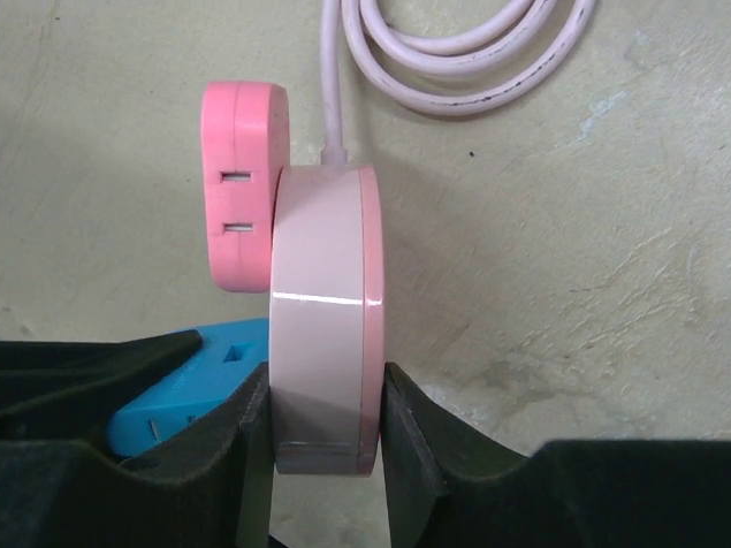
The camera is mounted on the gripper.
<question>Is it more than 20cm from the camera to point (x=12, y=307)? Answer in JSON.</question>
<answer>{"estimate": true}</answer>
<question>What is the depth value of point (x=541, y=175) (cm)? Answer in JSON.</question>
<answer>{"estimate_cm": 20.1}</answer>
<question>depth from camera for the blue plug near (x=185, y=392)
I need it in cm. Answer in JSON.</question>
<answer>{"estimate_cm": 15.0}</answer>
<question>Need depth of the pink plug near (x=245, y=184) from the camera. I need it in cm. Answer in JSON.</question>
<answer>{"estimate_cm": 12.2}</answer>
